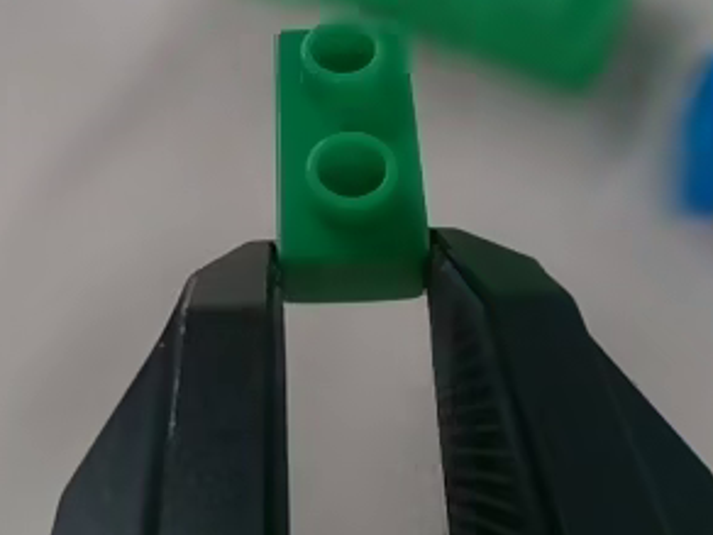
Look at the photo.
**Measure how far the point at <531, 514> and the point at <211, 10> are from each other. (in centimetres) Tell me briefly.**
approx 13.9 cm

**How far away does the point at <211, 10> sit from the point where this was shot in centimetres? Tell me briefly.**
About 18.2 cm.

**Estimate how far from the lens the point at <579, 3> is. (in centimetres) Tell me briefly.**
Looks like 15.7 cm.

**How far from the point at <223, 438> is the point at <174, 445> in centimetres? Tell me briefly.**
About 0.3 cm.

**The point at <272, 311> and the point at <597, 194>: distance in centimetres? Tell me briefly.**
Around 9.1 cm.

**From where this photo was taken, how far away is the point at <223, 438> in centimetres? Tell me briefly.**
About 6.7 cm from the camera.

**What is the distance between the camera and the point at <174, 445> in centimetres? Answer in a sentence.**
The depth is 6.7 cm.

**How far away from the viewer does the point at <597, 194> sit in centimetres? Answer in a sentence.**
I'd say 15.7 cm.

